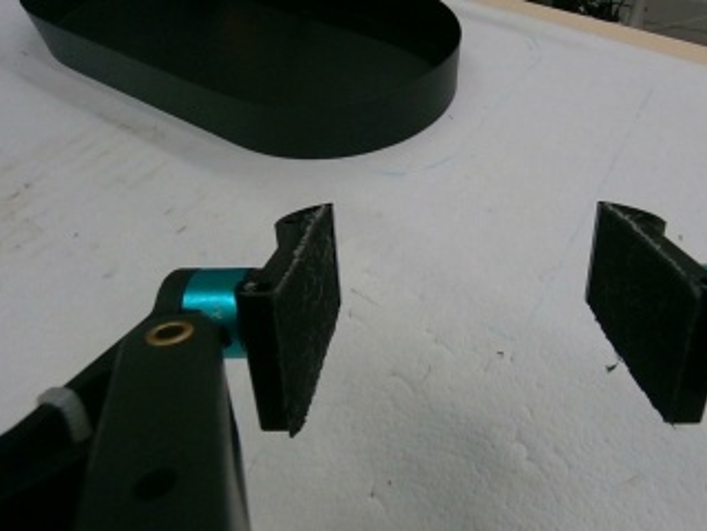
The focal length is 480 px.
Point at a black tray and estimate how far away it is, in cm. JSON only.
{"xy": [310, 78], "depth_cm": 28.9}
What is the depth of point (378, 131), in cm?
23.6
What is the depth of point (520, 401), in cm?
15.8
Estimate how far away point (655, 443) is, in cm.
15.0
